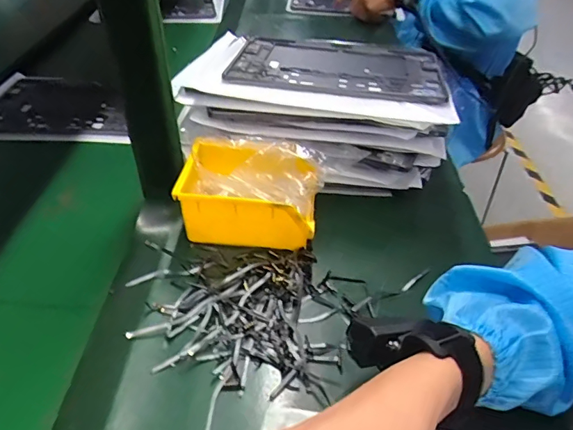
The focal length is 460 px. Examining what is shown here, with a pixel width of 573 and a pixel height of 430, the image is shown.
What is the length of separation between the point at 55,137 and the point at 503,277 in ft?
1.976

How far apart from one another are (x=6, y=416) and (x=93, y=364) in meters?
0.157

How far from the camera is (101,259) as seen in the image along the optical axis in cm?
50.5

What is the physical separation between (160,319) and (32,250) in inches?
7.71

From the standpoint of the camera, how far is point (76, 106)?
0.718 m

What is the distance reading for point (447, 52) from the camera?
0.940 metres

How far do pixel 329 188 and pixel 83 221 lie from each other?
11.37 inches

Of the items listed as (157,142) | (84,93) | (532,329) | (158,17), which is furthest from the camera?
(84,93)

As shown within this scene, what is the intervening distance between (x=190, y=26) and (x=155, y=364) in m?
0.860

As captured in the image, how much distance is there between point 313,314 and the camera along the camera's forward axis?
1.420 feet

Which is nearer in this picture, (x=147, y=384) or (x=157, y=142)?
(x=147, y=384)

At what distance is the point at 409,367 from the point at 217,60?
470mm

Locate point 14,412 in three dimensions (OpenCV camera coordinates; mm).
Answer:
(-267, 194, 454)

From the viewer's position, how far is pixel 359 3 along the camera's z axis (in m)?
1.028

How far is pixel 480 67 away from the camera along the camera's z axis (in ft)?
3.314

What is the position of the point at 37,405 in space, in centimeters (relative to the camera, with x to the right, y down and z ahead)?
(-25.0, 19.1, 46.3)

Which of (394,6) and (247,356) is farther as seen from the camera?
(394,6)

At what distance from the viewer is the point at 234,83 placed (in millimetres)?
533

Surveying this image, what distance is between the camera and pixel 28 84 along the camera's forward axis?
763mm

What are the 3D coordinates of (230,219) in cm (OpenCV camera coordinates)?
(-5.6, 0.5, 46.0)

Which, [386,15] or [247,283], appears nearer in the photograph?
[247,283]

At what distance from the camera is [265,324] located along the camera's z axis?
41.1cm

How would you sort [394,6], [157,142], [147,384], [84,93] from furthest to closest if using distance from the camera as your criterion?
[394,6] → [84,93] → [157,142] → [147,384]
